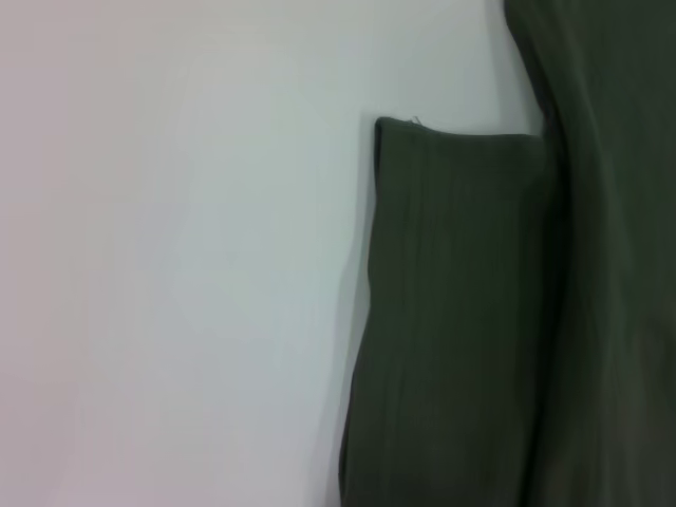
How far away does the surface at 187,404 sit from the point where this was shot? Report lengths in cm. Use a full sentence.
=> Looking through the camera, the surface at 187,404 is about 19 cm away.
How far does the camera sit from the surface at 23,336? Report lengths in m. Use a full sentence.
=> The camera sees the surface at 23,336 at a depth of 0.17 m.
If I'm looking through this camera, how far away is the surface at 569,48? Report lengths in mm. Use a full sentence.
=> The surface at 569,48 has a depth from the camera of 295 mm.
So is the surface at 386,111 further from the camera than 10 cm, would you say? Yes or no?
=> Yes
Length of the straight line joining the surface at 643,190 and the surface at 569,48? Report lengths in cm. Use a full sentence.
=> Going straight from the surface at 643,190 to the surface at 569,48 covers 7 cm.
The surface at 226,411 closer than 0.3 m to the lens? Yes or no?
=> Yes
